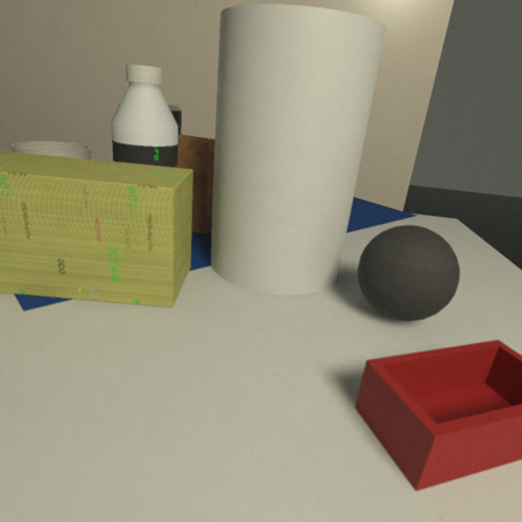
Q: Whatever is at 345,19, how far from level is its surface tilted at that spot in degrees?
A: 90 deg
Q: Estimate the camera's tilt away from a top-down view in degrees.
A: 67 deg
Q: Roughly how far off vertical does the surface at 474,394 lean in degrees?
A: 90 deg
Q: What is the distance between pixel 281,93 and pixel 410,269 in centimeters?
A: 14 centimeters
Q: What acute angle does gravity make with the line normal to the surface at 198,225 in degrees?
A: 90 deg
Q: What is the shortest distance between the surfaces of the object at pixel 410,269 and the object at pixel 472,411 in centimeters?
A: 4 centimeters
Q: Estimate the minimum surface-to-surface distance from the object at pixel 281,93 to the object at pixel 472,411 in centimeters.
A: 12 centimeters
